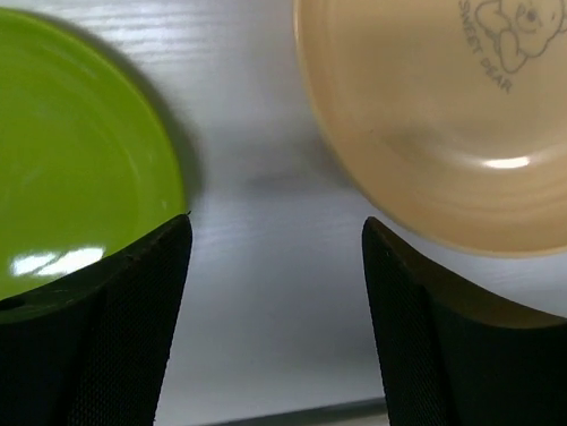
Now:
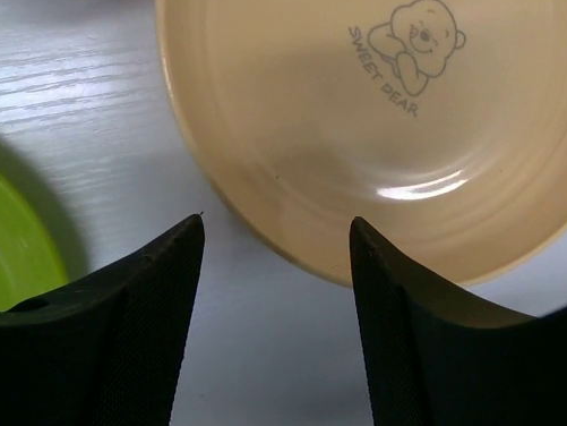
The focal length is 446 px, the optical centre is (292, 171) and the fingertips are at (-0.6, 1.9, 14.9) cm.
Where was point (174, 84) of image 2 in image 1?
[301, 36]
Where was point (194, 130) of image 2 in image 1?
[311, 76]
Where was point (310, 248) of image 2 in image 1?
[394, 199]
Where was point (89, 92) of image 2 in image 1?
[219, 33]
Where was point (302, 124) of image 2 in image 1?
[402, 85]
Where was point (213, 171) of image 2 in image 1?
[322, 114]
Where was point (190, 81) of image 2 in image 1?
[312, 33]
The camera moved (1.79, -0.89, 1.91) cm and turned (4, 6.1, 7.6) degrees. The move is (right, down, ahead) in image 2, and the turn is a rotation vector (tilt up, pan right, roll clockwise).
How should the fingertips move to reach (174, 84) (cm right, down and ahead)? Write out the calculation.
Same point in image 1: (301, 36)
Lens distortion: small
With the camera's turn undone = (301, 36) rotated by (-4, -6.1, -7.6) degrees = (238, 72)
Parallax in x = 238 - 174 = 64 px
Pixels from centre = 238 - 292 = -54 px
Depth = (focal length × move right - pixels from centre × move ahead) / parallax = (446 × 1.79 - (-54) × 1.91) / 64 = (798.34 - (-103.14)) / 64 = 901.48 / 64 = 14.1 cm
Right of the camera = (x - centre x) × depth / focal length = (174 - 292) × 14.1 / 446 = -3.7 cm
Down from the camera = (y - centre y) × depth / focal length = (84 - 171) × 14.1 / 446 = -2.8 cm
From the fingertips = (right, down, depth) - fingertips = (-3.7, -2.8, 14.1) - (-0.6, 1.9, 14.9) = (-3.1, -4.7, -0.8) cm
Between the fingers? no
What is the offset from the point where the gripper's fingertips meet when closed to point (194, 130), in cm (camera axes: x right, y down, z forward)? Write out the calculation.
Same point in image 1: (311, 76)
Lens distortion: small
With the camera's turn undone = (311, 76) rotated by (-4, -6.1, -7.6) degrees = (253, 109)
Parallax in x = 253 - 194 = 59 px
Pixels from centre = 253 - 292 = -39 px
Depth = (focal length × move right - pixels from centre × move ahead) / parallax = (446 × 1.79 - (-39) × 1.91) / 59 = (798.34 - (-74.49)) / 59 = 872.83 / 59 = 14.8 cm
Right of the camera = (x - centre x) × depth / focal length = (194 - 292) × 14.8 / 446 = -3.3 cm
Down from the camera = (y - centre y) × depth / focal length = (130 - 171) × 14.8 / 446 = -1.4 cm
From the fingertips = (right, down, depth) - fingertips = (-3.3, -1.4, 14.8) - (-0.6, 1.9, 14.9) = (-2.7, -3.3, -0.1) cm
Between the fingers? no
